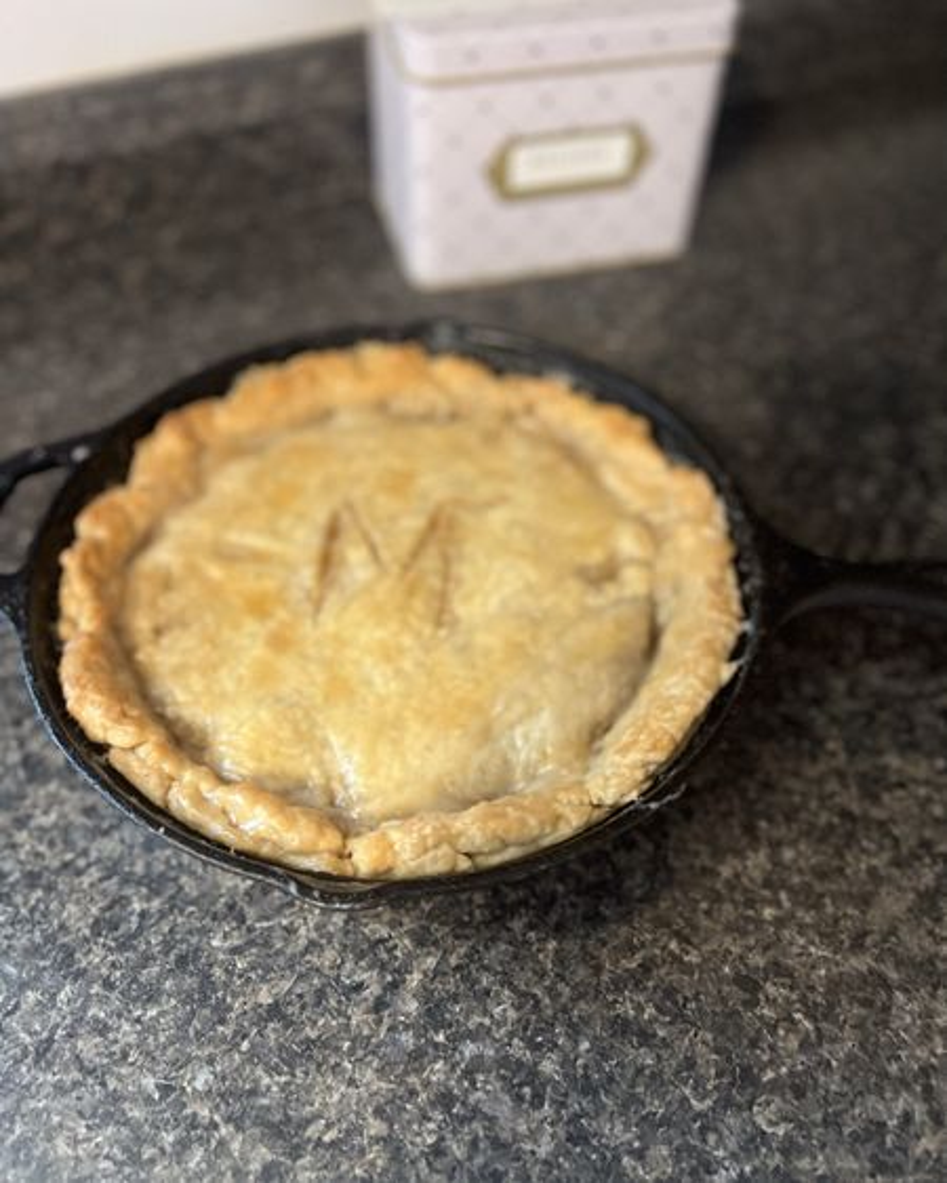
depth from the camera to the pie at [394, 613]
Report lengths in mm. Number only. 683
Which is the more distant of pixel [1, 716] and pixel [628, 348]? pixel [628, 348]
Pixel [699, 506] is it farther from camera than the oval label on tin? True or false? False.
